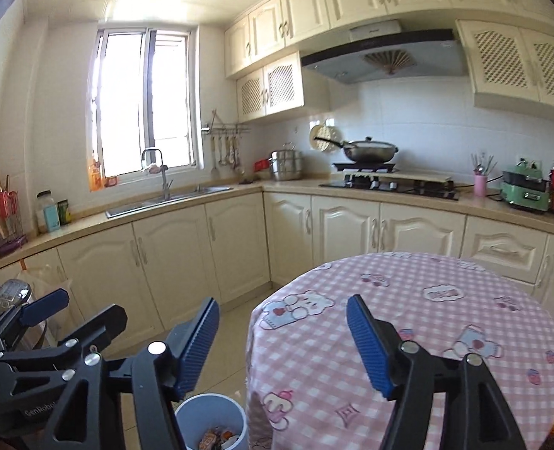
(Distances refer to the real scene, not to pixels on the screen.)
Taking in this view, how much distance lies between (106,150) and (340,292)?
182.6 cm

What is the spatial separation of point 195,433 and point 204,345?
2.890 feet

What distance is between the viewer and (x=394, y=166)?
139.9cm

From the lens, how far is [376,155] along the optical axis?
120.7 cm

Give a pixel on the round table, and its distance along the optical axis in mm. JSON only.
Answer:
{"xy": [415, 310], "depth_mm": 333}

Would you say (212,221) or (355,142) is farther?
(212,221)

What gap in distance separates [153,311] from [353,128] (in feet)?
5.850

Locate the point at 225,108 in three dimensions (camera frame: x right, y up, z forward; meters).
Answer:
(-0.455, 1.038, 1.898)

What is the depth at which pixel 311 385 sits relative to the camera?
22.7cm

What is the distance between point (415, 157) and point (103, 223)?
1.802m

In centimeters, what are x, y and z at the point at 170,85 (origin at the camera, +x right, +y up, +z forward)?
(-90.7, 120.4, 163.9)

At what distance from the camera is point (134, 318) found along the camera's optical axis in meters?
1.060

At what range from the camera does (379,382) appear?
0.070 meters

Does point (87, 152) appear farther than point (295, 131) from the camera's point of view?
No

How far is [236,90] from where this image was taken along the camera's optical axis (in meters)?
1.929

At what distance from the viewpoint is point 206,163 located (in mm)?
1877

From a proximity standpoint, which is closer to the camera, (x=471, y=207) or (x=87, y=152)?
(x=471, y=207)

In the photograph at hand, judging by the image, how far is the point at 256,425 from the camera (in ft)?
0.867
